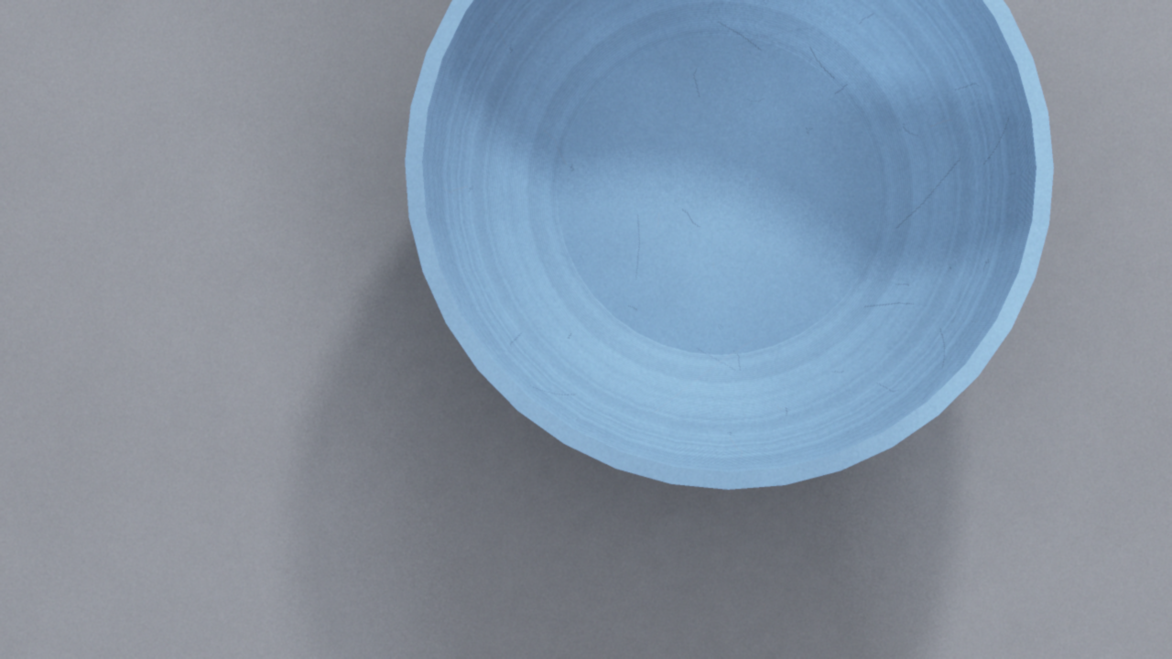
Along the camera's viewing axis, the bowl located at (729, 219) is 0.471 metres out.
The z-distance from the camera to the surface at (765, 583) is 0.468 metres.
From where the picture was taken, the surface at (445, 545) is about 0.469 metres away.
